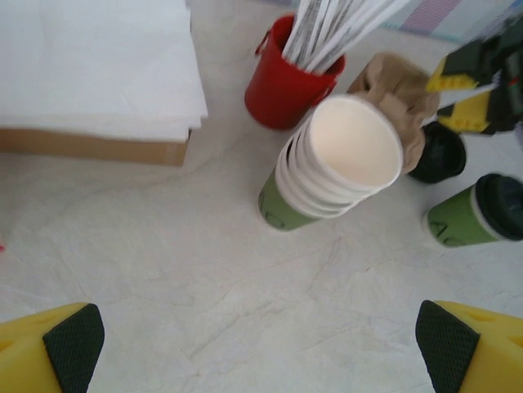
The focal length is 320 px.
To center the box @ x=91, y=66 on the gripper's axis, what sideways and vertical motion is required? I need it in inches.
left: 6.8 inches, up: 1.9 inches
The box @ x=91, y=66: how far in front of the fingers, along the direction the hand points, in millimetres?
292 millimetres
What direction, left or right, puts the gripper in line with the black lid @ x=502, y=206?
right
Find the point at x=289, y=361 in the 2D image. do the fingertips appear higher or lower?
higher
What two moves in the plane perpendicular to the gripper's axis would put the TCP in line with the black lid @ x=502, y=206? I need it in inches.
right: 11.4 inches, down: 4.0 inches
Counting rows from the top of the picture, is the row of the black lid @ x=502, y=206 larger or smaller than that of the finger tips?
smaller
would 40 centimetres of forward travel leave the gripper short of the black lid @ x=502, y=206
nope
